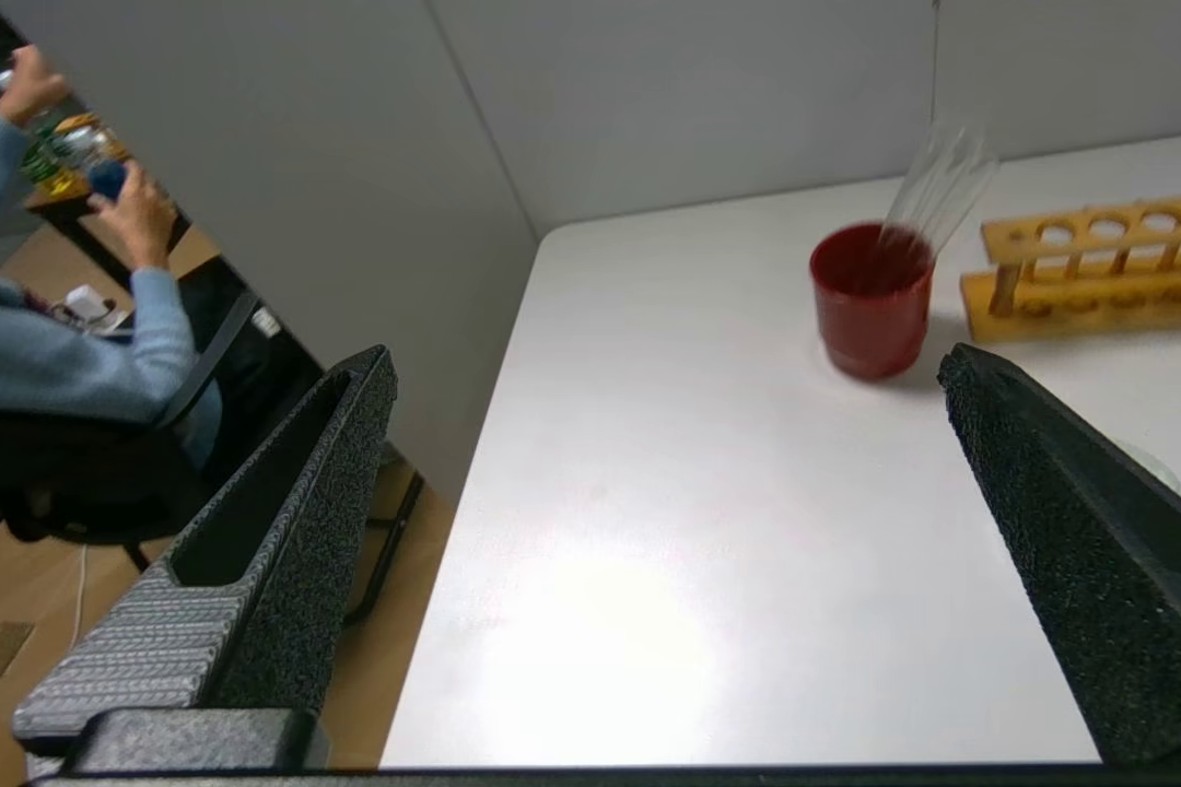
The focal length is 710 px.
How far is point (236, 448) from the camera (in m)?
1.159
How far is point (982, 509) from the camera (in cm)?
43.5
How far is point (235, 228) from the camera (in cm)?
85.9
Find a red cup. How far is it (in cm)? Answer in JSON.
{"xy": [869, 280], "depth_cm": 51.8}
